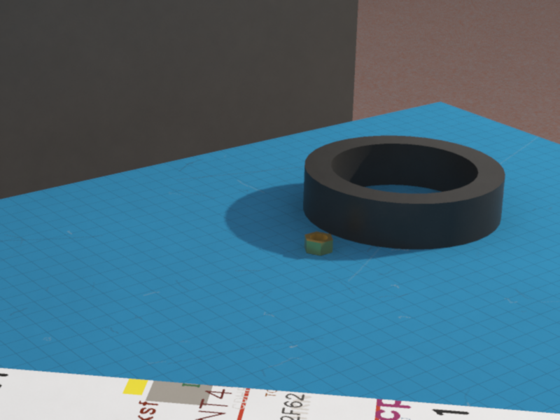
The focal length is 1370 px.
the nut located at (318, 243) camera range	656 mm
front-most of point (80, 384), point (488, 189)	point (80, 384)
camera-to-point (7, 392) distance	527 mm
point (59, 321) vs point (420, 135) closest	point (59, 321)
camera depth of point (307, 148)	804 mm
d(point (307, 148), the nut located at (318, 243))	158 mm
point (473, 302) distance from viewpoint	615 mm
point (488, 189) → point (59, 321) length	227 mm
